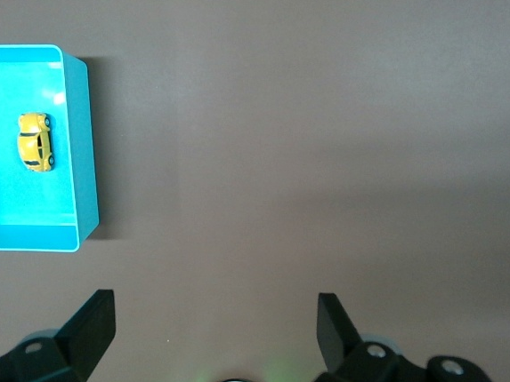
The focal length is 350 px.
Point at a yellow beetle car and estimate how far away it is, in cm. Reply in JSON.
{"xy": [35, 147], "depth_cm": 58.9}
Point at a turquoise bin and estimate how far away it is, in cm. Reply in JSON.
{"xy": [9, 207], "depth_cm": 65.0}
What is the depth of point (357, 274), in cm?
66.2
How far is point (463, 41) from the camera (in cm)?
57.6
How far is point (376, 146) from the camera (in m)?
0.614
